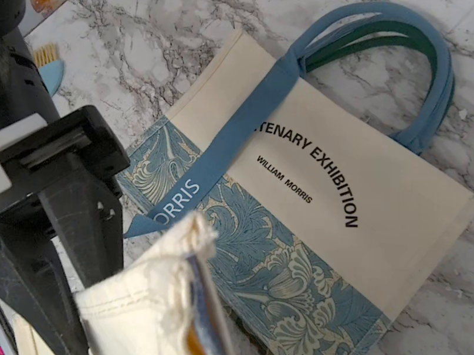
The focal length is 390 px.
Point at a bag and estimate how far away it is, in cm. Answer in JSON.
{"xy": [335, 216], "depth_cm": 43.4}
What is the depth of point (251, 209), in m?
0.46
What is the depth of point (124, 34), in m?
0.62
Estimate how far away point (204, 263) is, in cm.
7.8
